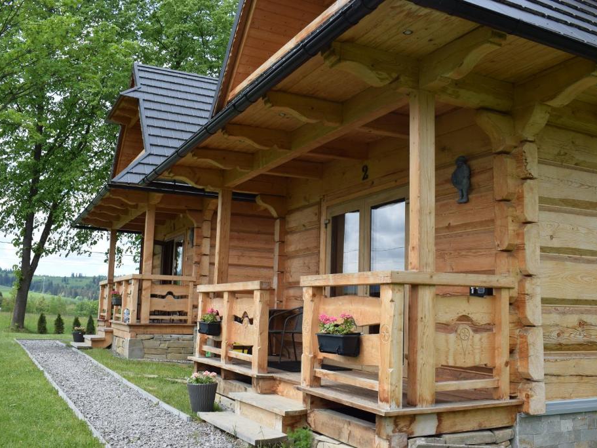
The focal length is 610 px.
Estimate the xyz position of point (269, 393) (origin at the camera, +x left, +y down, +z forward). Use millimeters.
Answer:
(291, 1708, 6178)

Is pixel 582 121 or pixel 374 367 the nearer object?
pixel 582 121

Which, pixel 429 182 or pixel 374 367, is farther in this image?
pixel 374 367

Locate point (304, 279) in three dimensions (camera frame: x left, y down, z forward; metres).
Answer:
(-0.05, 0.46, 5.02)

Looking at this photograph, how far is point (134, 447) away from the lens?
5223 mm

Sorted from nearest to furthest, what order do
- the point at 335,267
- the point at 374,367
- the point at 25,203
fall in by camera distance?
1. the point at 374,367
2. the point at 335,267
3. the point at 25,203

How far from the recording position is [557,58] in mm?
4407

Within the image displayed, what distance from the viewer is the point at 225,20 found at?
23658 mm

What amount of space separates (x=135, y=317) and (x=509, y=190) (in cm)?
869

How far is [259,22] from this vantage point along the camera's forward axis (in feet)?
24.2

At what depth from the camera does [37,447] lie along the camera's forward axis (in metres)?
5.07

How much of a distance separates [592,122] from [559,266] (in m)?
1.37

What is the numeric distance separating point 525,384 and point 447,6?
2850mm

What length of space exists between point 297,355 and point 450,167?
3.88m

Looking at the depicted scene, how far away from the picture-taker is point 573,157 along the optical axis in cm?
524

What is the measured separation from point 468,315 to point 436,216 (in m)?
1.48

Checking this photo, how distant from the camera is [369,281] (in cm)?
422

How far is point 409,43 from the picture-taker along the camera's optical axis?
4.24 metres

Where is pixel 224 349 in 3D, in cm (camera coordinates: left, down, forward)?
(85, 145, 705)

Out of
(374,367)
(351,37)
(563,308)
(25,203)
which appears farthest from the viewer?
(25,203)

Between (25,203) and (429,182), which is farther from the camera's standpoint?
(25,203)

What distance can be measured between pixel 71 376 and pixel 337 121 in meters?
6.40

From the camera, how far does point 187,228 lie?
43.5 feet
